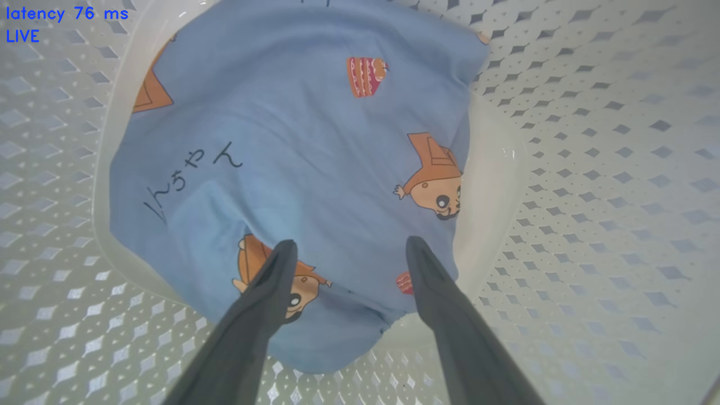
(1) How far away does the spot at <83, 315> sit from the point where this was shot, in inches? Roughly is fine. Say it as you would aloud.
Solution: five inches
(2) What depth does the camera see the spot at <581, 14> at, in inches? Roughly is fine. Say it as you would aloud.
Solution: four inches
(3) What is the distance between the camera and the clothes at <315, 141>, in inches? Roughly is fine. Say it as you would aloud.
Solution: five inches
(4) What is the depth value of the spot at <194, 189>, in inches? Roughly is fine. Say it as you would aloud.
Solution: five inches
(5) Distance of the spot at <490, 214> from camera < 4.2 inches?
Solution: nope
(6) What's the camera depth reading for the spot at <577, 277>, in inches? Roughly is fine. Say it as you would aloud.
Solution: five inches
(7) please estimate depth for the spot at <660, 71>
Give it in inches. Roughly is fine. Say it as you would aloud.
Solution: four inches
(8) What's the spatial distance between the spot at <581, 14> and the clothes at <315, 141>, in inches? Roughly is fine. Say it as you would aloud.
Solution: four inches
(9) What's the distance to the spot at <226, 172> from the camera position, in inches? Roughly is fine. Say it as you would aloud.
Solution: five inches
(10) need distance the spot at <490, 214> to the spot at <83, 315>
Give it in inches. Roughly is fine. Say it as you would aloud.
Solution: nine inches
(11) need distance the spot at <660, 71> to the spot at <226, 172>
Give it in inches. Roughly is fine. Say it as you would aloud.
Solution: seven inches
